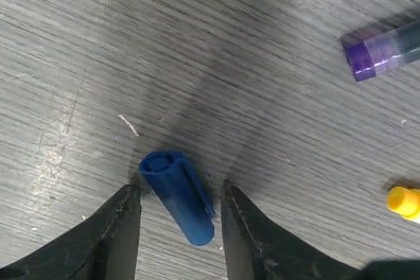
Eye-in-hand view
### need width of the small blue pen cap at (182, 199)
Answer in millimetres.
Looks like 16 millimetres.

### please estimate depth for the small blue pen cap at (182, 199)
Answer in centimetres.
14.0 centimetres or so.

